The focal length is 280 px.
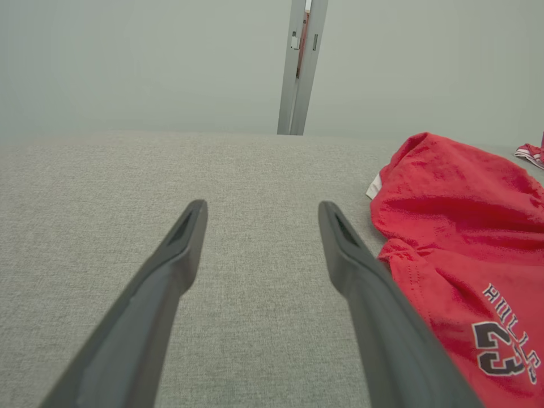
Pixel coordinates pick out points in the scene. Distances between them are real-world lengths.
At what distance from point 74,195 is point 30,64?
1.906ft

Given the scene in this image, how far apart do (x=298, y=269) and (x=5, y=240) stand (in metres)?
0.25

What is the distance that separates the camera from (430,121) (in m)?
0.82

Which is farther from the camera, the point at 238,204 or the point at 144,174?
the point at 144,174

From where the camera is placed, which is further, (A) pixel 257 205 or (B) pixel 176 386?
(A) pixel 257 205

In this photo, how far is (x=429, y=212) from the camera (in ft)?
0.86

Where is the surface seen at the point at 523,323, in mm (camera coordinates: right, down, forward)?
(176, 84, 199)

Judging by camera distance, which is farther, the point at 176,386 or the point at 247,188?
the point at 247,188

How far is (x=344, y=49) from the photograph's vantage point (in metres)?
0.67

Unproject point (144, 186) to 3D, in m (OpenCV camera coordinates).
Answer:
(-0.141, -0.020, 0.294)

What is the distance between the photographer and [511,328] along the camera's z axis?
19.1 centimetres

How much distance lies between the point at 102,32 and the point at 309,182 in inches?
23.98

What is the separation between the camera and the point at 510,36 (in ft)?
2.30

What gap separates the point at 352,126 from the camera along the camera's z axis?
31.37 inches

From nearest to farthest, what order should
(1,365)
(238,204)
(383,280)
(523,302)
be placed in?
1. (383,280)
2. (1,365)
3. (523,302)
4. (238,204)

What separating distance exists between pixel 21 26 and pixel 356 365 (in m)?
0.87

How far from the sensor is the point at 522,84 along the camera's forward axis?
0.79m

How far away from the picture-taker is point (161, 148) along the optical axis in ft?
1.23

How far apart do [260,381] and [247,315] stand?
41 mm

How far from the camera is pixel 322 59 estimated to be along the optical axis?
67.6 centimetres

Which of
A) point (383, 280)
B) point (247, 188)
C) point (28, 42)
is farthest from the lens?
point (28, 42)

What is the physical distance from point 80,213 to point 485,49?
0.96 meters

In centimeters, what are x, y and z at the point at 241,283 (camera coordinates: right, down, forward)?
(-2.3, 6.1, 21.3)
